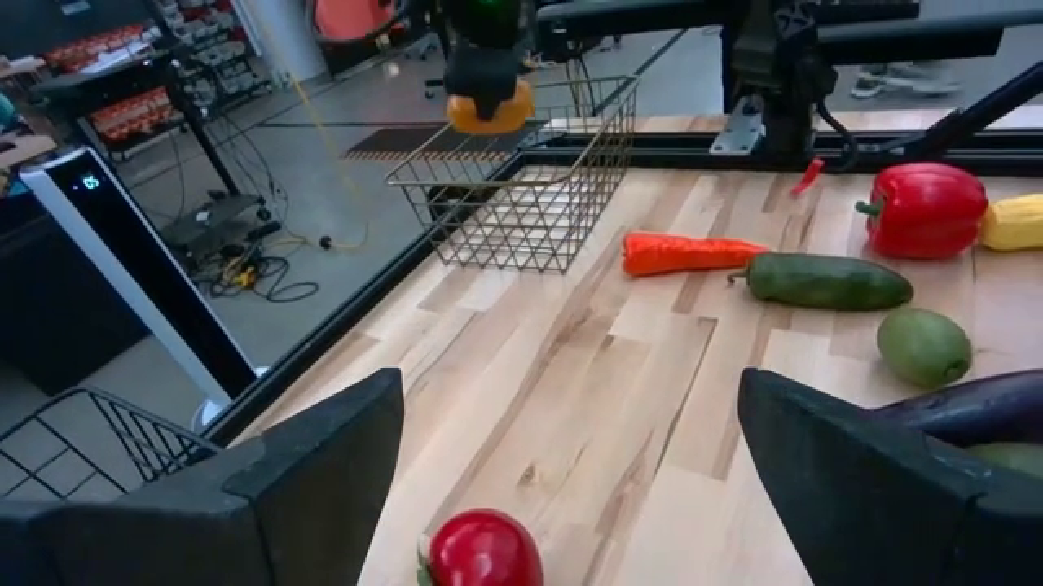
The green cucumber at pixel (817, 282) width?
Answer: 1.7 inches.
For this image, determine the depth of the green cucumber at pixel (817, 282).
Answer: 17.1 inches.
